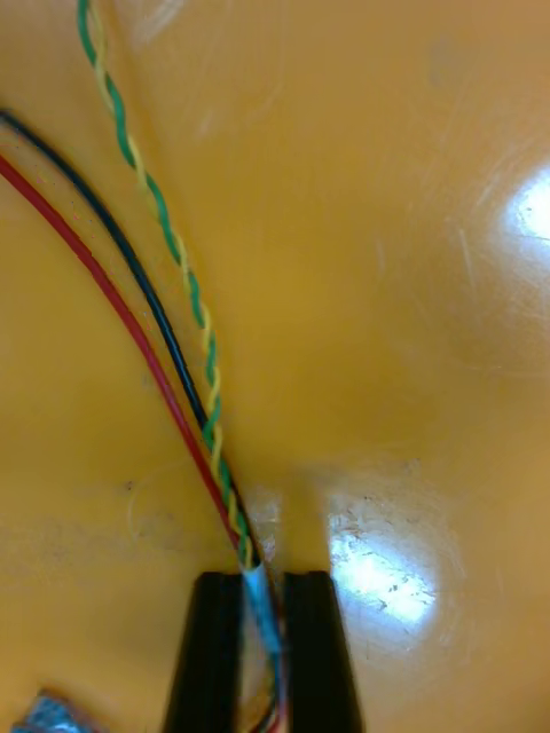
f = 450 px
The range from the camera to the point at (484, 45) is 0.061 m.
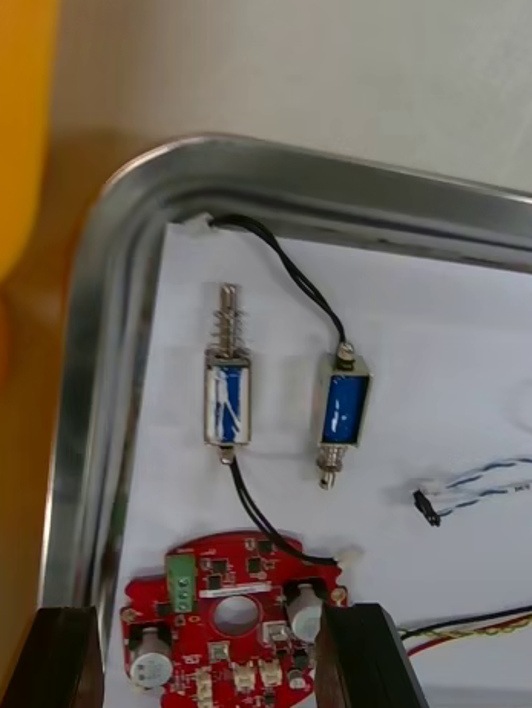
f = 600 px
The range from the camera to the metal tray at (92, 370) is 0.168 m.
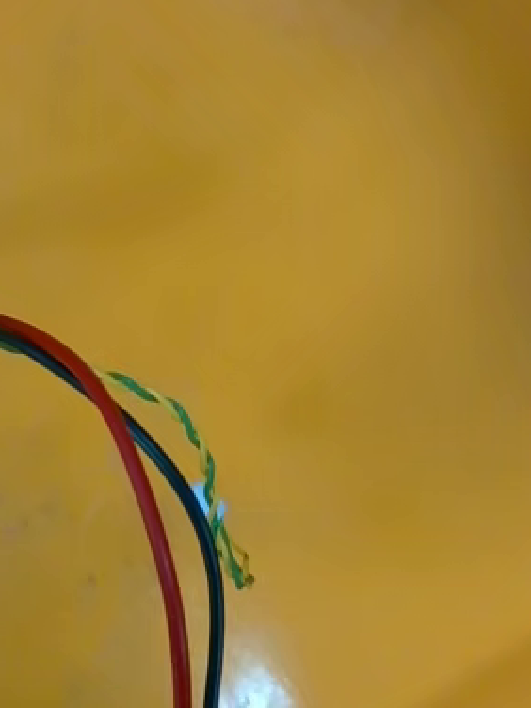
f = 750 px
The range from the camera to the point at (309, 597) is 0.196 m.
